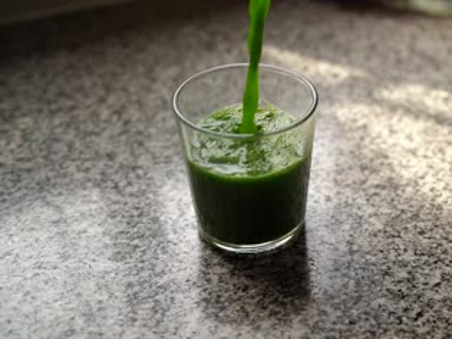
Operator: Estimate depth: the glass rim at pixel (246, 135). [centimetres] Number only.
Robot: 50
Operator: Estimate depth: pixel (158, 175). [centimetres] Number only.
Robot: 61
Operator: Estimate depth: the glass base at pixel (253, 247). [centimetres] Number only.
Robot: 55
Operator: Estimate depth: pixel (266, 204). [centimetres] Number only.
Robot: 53
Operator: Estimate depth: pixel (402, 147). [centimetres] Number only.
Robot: 65
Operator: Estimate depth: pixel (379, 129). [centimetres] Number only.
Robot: 66
